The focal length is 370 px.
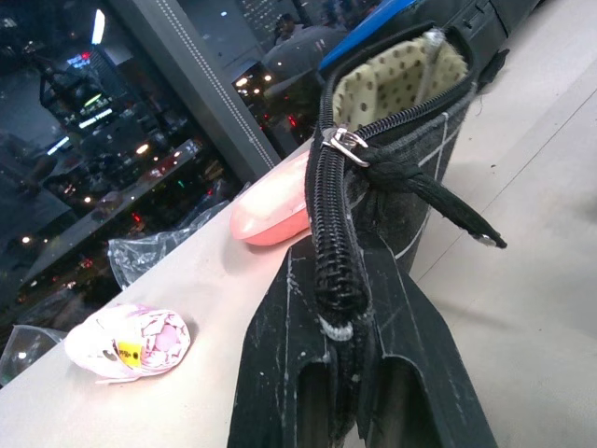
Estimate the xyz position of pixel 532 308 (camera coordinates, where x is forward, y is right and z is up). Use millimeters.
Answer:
(170, 105, -36)

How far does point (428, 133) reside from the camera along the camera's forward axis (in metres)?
0.117

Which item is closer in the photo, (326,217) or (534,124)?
(326,217)

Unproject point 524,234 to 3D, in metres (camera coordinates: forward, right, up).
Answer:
(0.207, 0.123, -0.004)

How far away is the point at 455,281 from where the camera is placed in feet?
0.679

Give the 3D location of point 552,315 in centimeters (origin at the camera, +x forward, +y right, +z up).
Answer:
(16.2, 10.8, -3.8)

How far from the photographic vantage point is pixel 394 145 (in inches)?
4.09

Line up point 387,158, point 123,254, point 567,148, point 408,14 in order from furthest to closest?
point 123,254
point 408,14
point 567,148
point 387,158

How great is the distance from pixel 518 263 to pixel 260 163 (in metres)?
0.690

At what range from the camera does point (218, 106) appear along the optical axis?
0.752m

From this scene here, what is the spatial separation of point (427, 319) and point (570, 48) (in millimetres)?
427

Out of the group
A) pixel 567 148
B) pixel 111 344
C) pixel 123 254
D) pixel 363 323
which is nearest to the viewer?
pixel 363 323

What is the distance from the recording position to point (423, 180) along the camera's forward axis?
100 millimetres

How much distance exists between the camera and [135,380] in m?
0.313

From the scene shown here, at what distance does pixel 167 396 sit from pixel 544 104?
374 millimetres

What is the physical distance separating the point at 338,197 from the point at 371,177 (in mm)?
25

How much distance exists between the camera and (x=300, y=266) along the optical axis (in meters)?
0.075

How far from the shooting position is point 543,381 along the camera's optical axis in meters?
0.143

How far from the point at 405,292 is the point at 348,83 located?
0.376ft

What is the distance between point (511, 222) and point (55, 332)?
90.2 centimetres

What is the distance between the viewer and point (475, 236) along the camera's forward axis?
0.109 meters

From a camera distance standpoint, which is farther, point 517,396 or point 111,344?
point 111,344

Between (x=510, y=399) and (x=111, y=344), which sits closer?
(x=510, y=399)
